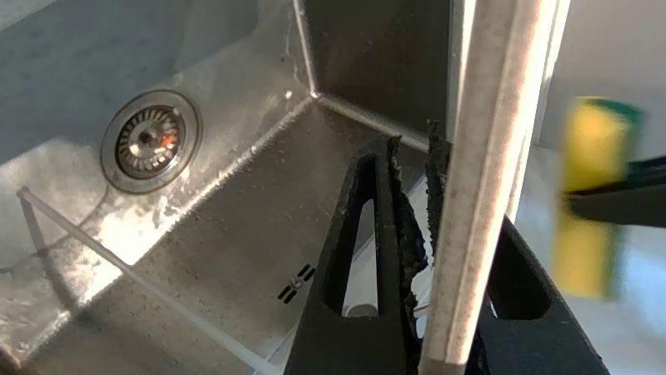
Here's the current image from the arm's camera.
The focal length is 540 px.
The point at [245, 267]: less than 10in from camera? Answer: no
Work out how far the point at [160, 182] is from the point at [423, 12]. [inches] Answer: 13.3
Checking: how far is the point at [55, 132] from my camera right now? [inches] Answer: 18.9
